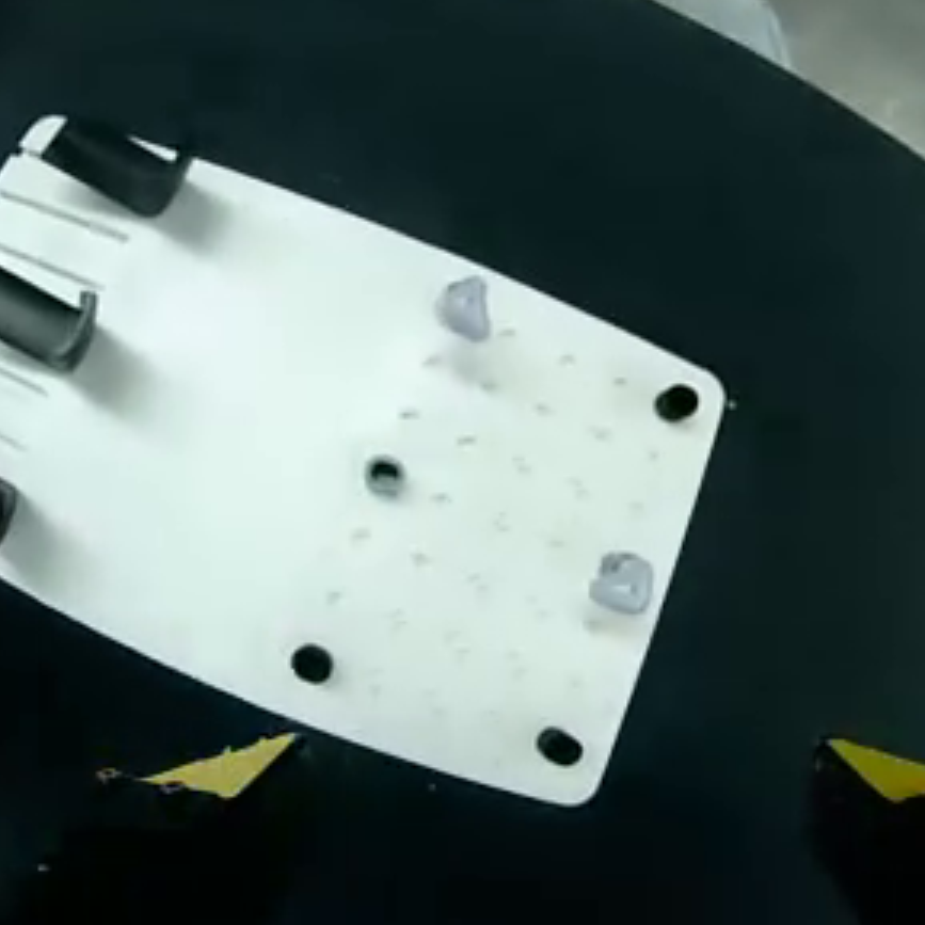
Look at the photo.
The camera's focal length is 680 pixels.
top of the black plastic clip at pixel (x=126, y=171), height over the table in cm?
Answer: ~3.8 centimeters
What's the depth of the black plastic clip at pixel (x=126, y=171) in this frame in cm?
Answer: ~16.9 centimeters
